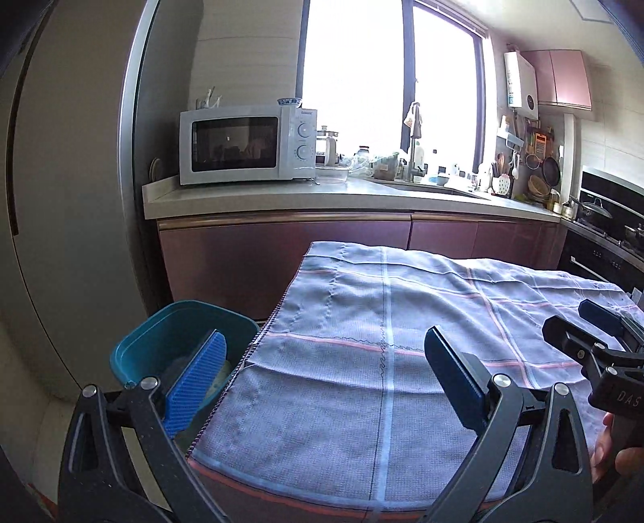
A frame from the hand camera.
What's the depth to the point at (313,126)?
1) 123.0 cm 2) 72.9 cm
2

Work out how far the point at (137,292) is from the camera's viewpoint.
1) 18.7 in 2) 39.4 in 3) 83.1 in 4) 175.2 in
1

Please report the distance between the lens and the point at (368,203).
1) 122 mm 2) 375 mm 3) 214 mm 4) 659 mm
4

